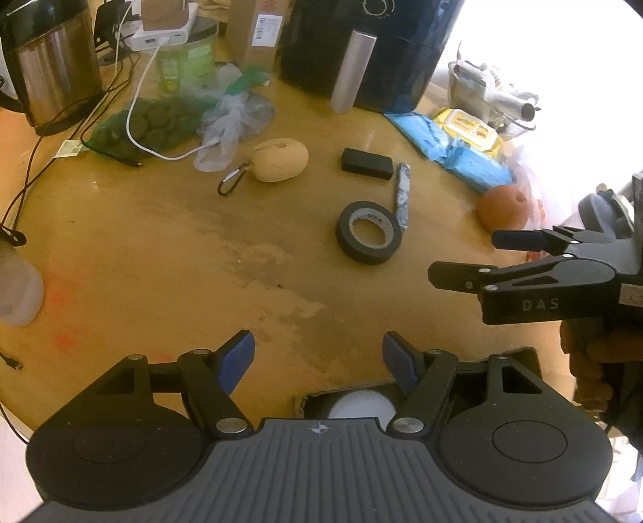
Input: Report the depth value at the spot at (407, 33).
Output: About 314 mm.
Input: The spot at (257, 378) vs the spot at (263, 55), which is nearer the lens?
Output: The spot at (257, 378).
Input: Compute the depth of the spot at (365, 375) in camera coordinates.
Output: About 268 mm.
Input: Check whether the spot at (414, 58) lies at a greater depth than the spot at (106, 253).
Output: Yes.
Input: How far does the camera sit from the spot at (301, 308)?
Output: About 284 mm.
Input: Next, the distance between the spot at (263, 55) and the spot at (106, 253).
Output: About 390 mm.
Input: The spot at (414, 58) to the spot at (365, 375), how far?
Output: About 443 mm.
